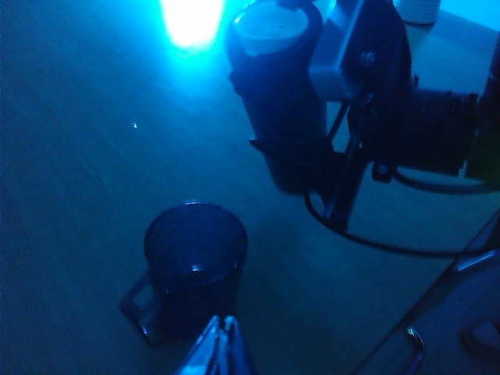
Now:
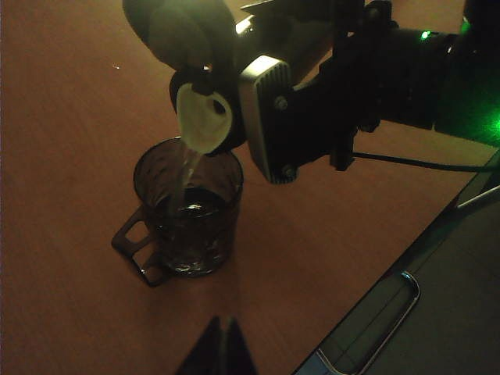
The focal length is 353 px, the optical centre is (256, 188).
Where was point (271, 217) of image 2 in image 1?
[274, 278]
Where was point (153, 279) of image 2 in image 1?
[154, 341]
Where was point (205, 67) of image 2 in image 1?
moved
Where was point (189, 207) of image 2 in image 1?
[194, 269]
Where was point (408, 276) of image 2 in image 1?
[413, 332]
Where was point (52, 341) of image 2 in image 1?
out of view
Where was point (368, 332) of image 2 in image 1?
out of view
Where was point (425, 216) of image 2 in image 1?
[426, 282]
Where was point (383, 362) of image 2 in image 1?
out of view
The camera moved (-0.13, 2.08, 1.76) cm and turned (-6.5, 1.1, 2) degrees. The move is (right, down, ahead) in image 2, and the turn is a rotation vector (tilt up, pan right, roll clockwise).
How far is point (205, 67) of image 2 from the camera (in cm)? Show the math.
Same point in image 1: it moved, so can't triangulate
Estimated depth ~ 20.8 cm
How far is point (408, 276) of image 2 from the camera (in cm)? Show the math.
Same point in image 1: (413, 332)
Lens distortion: small
With the camera's turn undone = (413, 332) rotated by (6.5, -1.1, -2) degrees = (403, 281)
Disparity in x = 403 - 408 = -5 px, too small to triangulate
Estimated depth ~ 120.4 cm
